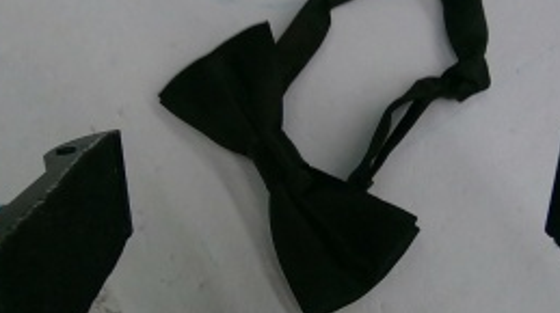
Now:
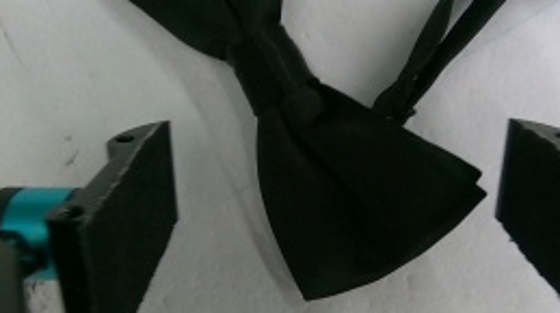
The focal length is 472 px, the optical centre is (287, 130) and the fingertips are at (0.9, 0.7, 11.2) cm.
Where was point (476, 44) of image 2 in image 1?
[414, 138]
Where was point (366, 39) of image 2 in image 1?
[339, 138]
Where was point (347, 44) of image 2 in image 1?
[326, 141]
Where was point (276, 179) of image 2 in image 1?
[284, 233]
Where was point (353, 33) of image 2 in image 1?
[330, 134]
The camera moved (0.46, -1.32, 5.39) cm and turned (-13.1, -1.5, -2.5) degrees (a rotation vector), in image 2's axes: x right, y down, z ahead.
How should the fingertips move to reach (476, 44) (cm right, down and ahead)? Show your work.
Same point in image 1: (414, 138)
Lens distortion: small
Corrected for the turn = (414, 138) rotated by (13.1, 1.5, 2.5) degrees = (432, 34)
Shift in x = 432 - 476 = -44 px
Pixels from centre = 432 - 287 = 145 px
Depth = (focal length * move right - pixels from centre * move ahead) / shift = (472 * 0.46 - 145 * 5.39) / (-44) = (217.12 - 781.55) / (-44) = -564.43 / (-44) = 12.8 cm
Right of the camera = (x - centre x) * depth / focal length = (476 - 287) * 12.8 / 472 = 5.1 cm
Down from the camera = (y - centre y) * depth / focal length = (44 - 130) * 12.8 / 472 = -2.3 cm
Offset = (right, down, depth) - fingertips = (5.1, -2.3, 12.8) - (0.9, 0.7, 11.2) = (4.2, -3.0, 1.6) cm
Between the fingers? no
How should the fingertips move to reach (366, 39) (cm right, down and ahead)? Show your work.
Same point in image 1: (339, 138)
Lens distortion: small, but there's too little parallax to triangulate reliably
Estimated depth ≈ 12.0 cm
Right of the camera = (x - centre x) * depth / focal length = (366 - 287) * 12.0 / 472 = 2.0 cm
Down from the camera = (y - centre y) * depth / focal length = (39 - 130) * 12.0 / 472 = -2.3 cm
Offset = (right, down, depth) - fingertips = (2.0, -2.3, 12.0) - (0.9, 0.7, 11.2) = (1.1, -3.0, 0.8) cm
Between the fingers? no
